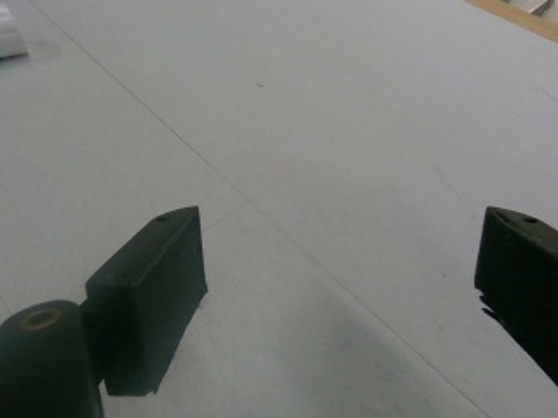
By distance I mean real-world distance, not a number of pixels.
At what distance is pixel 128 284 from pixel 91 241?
0.100 m

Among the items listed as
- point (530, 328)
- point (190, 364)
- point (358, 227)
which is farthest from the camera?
point (358, 227)

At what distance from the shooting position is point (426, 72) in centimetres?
25.0

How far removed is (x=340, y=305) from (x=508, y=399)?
0.213ft

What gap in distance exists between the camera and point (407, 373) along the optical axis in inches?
5.00

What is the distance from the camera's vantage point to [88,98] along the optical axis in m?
0.206

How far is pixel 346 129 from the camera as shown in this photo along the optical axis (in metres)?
0.206

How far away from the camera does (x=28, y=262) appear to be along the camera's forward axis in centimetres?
14.6

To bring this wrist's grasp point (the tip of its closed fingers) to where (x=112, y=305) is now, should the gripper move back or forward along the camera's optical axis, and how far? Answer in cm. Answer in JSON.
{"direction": "back", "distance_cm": 4.6}

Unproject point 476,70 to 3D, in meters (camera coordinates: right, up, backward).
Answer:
(0.140, 0.098, -0.257)

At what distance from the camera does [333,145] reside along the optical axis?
19.7 centimetres

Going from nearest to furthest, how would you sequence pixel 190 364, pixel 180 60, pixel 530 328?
1. pixel 530 328
2. pixel 190 364
3. pixel 180 60

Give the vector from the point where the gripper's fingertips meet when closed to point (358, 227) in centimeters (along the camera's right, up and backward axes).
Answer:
(1.8, -0.2, -5.4)

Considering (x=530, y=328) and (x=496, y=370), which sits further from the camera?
(x=496, y=370)

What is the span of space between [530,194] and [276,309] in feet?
0.478

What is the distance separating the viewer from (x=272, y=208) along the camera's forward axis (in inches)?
6.64

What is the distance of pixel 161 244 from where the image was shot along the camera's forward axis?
78 millimetres

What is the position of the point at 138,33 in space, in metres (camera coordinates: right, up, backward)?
(-0.090, 0.114, -0.251)

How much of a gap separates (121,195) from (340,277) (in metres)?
0.099

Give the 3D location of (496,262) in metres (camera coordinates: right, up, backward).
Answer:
(0.052, -0.013, -0.087)

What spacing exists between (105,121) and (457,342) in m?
0.189

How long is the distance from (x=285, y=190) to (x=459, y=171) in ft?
0.307

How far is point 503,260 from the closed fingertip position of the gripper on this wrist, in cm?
4.5

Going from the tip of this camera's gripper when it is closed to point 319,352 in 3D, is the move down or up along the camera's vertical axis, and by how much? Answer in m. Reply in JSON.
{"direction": "down", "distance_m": 0.043}

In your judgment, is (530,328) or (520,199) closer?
(530,328)

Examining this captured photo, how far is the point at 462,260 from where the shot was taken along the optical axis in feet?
0.517
